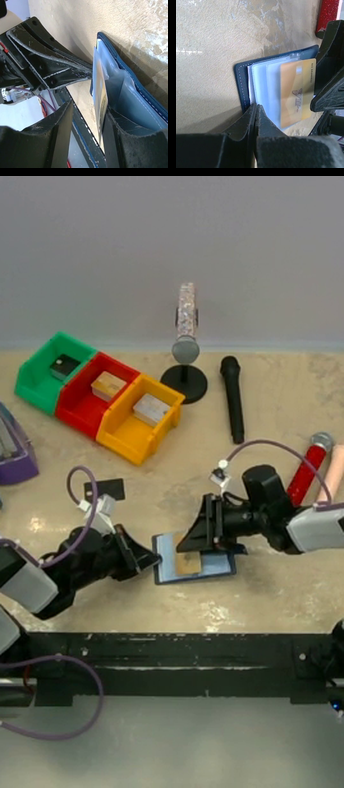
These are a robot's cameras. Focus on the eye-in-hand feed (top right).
(1) Estimate depth: the open card holder seen at <241, 82>. In centimetres, please.
Solution: 13.5
(2) I need to know: is pixel <322, 63> nearer the camera than pixel <212, 7> is? (yes/no)
Solution: no
(3) Compare the depth of pixel <176, 97> and pixel <281, 123>; which is closer to the camera?
Solution: pixel <176, 97>
(4) Next: depth of pixel <295, 87> minus depth of pixel <188, 118>. In centimetres, please.
Solution: 6.6
(5) For this image, determine the depth of pixel <280, 105>. In centimetres, please.
Solution: 16.4
(6) How far are the open card holder seen at <241, 82> and pixel <281, 123> from each other in centimetres?
Solution: 7.9
